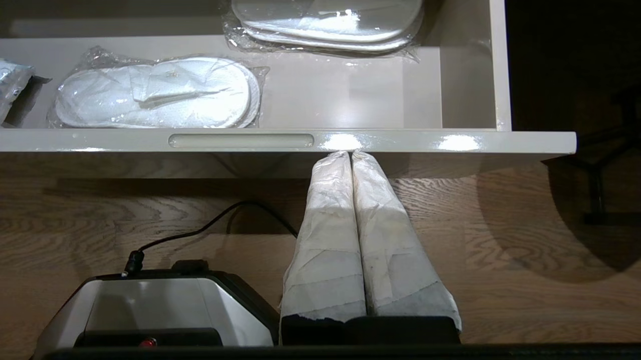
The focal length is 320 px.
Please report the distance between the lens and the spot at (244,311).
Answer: 600 millimetres
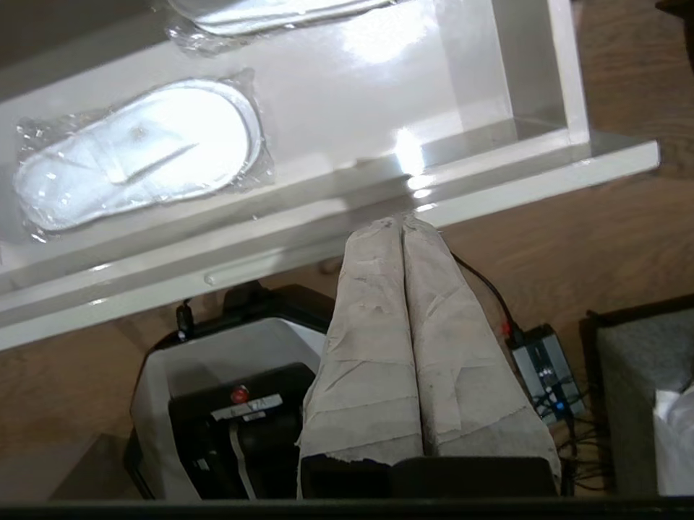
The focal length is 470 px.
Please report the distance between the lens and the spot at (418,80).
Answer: 493 millimetres
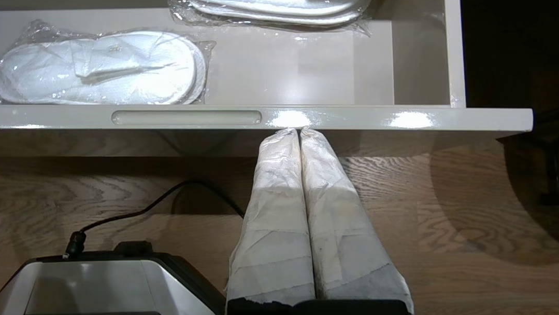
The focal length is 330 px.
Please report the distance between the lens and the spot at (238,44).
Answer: 479 millimetres
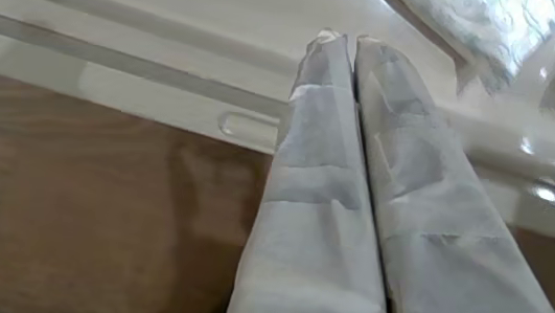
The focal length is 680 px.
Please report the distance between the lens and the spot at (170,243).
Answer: 989 millimetres
